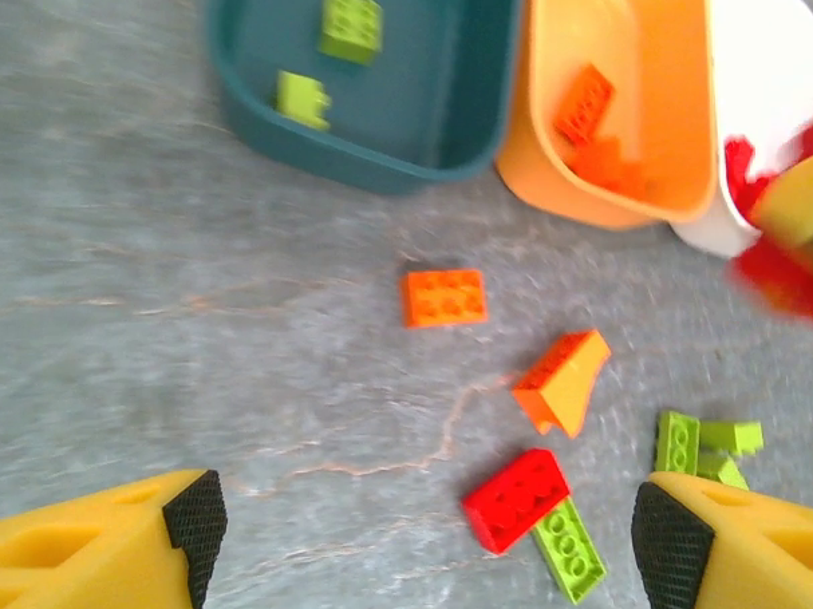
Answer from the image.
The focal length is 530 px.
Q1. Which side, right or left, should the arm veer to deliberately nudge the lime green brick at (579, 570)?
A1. right

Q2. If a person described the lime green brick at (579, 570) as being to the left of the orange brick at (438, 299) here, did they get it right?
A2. no

